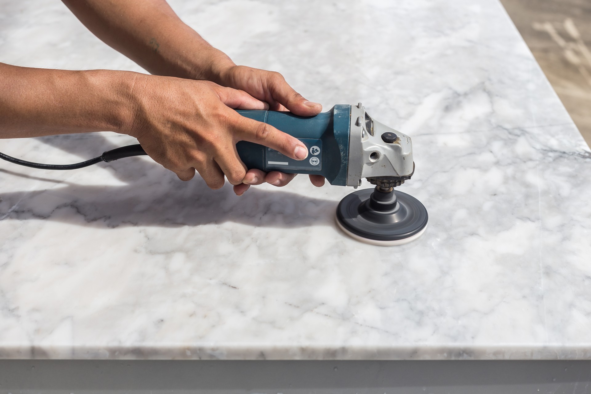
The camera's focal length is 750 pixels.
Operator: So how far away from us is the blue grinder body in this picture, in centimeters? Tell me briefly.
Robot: Somewhere near 81.2 centimetres.
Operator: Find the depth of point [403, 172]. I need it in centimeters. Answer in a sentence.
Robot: The camera is 80.6 centimetres from point [403, 172].
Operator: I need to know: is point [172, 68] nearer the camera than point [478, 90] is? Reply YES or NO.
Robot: YES
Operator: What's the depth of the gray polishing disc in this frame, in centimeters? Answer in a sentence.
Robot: I'd estimate 85.5 centimetres.
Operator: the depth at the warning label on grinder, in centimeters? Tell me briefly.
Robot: About 83.0 centimetres.
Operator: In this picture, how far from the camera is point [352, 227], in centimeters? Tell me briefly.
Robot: About 84.8 centimetres.
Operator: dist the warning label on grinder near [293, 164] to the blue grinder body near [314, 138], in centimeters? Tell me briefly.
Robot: Approximately 4.0 centimetres.
